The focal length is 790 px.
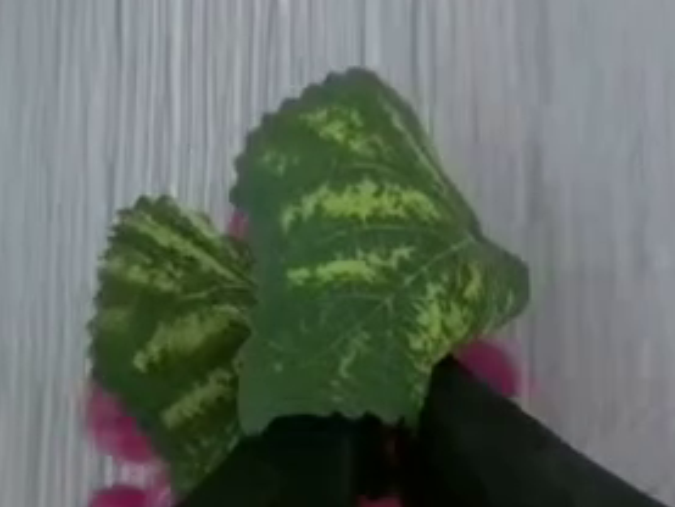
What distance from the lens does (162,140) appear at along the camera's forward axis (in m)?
0.18

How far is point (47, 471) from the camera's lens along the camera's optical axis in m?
0.18

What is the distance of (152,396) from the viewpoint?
0.368 feet

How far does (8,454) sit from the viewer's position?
18.7 centimetres

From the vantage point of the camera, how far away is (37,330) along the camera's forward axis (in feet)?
0.61

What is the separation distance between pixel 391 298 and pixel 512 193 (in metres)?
0.06

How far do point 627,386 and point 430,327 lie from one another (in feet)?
0.17

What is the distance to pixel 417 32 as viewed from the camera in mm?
153

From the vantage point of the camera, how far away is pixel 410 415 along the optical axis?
85mm

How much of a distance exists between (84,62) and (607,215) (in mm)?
128

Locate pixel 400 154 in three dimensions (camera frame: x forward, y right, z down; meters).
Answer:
(0.109, 0.008, -0.014)

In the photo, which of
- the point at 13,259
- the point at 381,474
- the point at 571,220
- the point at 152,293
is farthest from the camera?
the point at 13,259

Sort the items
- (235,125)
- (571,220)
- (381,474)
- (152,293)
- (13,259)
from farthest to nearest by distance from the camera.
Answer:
1. (13,259)
2. (235,125)
3. (571,220)
4. (152,293)
5. (381,474)

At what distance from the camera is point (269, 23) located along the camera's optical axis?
0.553 feet

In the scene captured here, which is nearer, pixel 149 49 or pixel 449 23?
pixel 449 23

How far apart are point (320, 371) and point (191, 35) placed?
0.11 metres

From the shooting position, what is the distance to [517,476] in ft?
0.22

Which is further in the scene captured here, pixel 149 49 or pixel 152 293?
pixel 149 49

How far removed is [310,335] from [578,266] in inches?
2.43

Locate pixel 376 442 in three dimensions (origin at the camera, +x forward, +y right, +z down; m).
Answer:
(0.090, 0.004, 0.021)

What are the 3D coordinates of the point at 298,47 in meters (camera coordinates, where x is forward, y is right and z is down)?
(0.165, -0.008, -0.043)

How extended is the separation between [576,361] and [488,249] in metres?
0.04

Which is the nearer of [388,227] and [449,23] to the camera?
[388,227]
